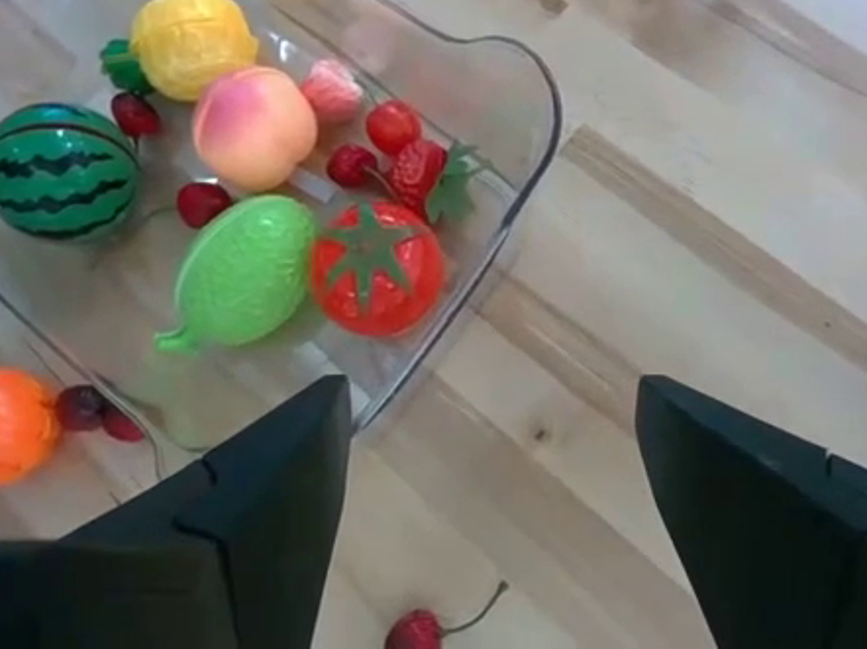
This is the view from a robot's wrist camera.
**Question:** Horizontal alignment with the yellow fruit located at (193, 42) requires moving which way, left or right?
A. right B. left
**Answer:** B. left

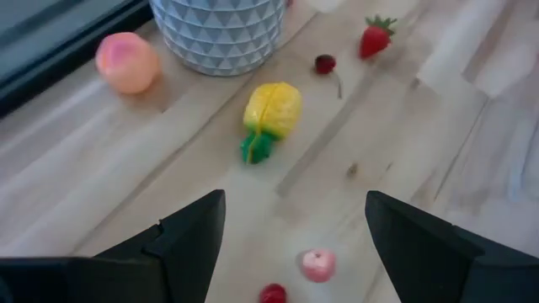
**Question:** Horizontal alignment with the small pink fruit located at (318, 261) requires moving which way, left or right?
A. left B. right
**Answer:** B. right

